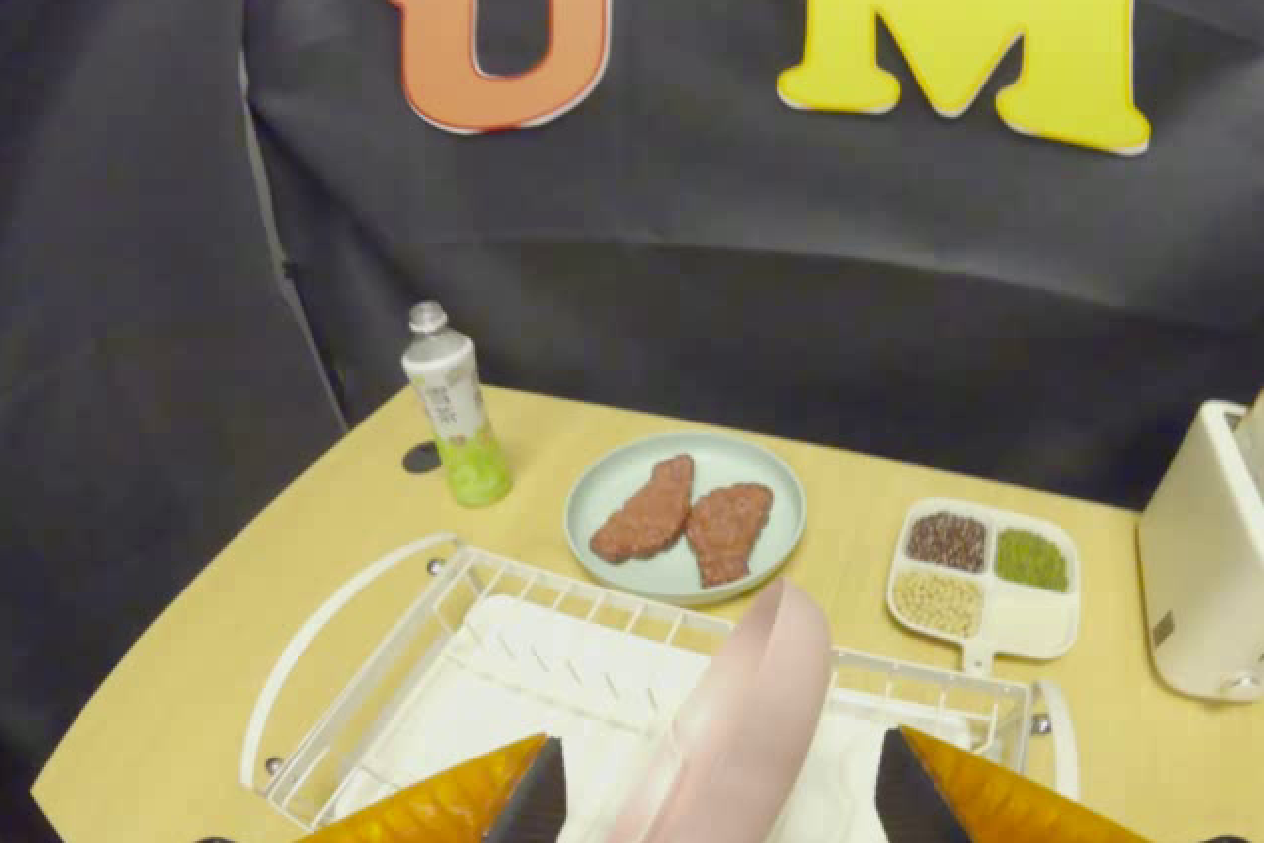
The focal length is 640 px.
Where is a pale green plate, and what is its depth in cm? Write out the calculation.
Location: (613, 492)
Edges: (565, 518), (807, 518)
Size in the image = 807 − 565 = 242 px
Physical size ≈ 21.0 cm
Depth = focal length × physical size ÷ size in the image = 640 × 21.0 ÷ 242 = 55.5 cm
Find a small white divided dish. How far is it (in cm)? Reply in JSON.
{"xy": [990, 577], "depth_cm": 49.2}
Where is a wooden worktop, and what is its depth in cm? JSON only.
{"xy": [1229, 760], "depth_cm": 33.8}
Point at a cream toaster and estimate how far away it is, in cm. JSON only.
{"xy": [1239, 581], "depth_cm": 31.8}
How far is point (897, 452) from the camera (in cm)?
69.5
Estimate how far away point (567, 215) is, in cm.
58.9
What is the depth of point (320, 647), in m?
0.42
